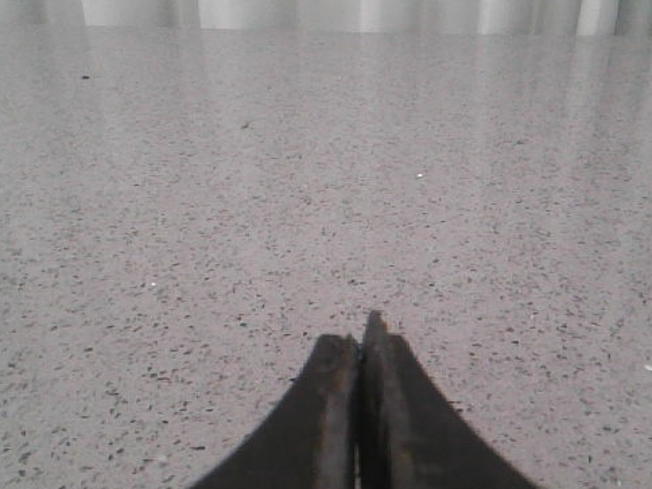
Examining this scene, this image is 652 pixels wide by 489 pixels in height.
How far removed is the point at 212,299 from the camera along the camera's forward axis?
0.868 ft

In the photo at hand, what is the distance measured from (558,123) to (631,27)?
0.351m

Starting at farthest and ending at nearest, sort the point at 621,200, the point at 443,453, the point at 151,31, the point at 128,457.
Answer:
the point at 151,31
the point at 621,200
the point at 128,457
the point at 443,453

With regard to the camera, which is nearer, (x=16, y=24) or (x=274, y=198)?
(x=274, y=198)

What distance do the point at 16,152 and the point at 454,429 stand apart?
0.386 m

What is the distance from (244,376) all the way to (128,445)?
0.042 m

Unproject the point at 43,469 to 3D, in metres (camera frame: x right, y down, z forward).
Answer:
(-0.079, 0.063, 0.193)

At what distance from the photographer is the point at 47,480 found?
0.621ft

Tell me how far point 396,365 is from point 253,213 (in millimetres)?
233

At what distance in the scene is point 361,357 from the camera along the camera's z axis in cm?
11.9

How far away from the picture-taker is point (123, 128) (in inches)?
17.35

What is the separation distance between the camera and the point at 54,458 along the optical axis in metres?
0.196

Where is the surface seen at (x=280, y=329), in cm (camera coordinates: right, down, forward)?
(-1.7, 3.1, 24.6)

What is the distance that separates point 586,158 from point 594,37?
0.369 metres

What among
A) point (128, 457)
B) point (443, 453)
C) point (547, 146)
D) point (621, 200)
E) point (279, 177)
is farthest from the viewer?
point (547, 146)

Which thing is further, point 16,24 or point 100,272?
point 16,24

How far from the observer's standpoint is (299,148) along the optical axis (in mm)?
409

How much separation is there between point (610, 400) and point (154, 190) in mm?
246

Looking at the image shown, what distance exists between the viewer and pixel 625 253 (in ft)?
0.951

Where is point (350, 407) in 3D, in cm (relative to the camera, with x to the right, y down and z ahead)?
(0.4, 2.4, 9.6)

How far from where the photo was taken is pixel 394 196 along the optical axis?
1.140 ft

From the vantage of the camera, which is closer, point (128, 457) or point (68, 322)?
point (128, 457)

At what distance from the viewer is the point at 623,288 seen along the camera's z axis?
26.5cm
